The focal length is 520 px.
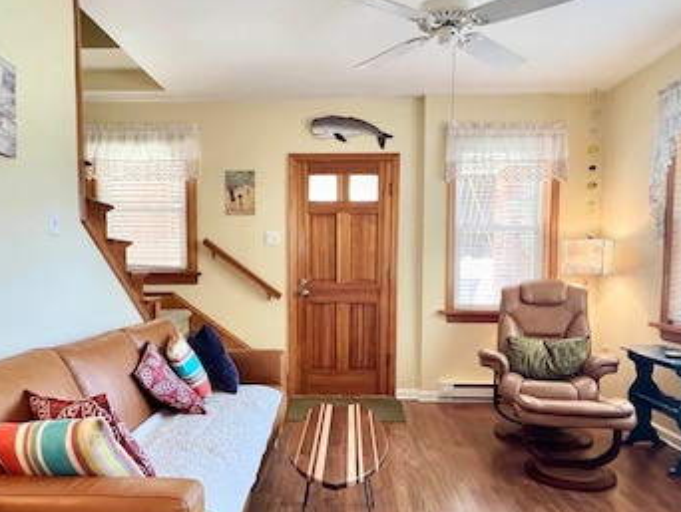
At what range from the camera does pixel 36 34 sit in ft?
7.96

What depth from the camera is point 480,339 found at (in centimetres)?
446

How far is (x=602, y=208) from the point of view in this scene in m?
4.44

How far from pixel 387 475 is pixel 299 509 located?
0.64 m

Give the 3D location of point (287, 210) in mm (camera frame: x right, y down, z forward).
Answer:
(-465, -366, 4567)

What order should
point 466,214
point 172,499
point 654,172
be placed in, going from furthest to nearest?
point 466,214
point 654,172
point 172,499

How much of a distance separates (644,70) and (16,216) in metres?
4.11

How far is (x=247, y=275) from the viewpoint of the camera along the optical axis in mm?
4544

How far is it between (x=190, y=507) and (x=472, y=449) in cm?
248

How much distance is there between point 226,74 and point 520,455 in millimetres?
3355

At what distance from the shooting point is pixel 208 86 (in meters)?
4.29

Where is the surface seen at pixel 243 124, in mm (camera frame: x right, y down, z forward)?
(-837, -1092, 4605)

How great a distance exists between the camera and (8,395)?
159 centimetres

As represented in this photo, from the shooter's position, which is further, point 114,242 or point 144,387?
point 114,242

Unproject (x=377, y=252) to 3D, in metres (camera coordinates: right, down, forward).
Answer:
(0.31, -0.01, 4.61)

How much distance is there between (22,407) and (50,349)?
481mm

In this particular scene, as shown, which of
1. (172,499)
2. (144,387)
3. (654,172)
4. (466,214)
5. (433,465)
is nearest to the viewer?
(172,499)

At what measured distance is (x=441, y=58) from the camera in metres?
3.77

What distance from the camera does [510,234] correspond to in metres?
4.51

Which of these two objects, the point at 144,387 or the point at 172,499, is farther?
the point at 144,387

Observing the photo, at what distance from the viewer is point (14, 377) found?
5.50ft

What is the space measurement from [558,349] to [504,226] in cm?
140

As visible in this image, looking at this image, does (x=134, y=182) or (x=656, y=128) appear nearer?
(x=656, y=128)
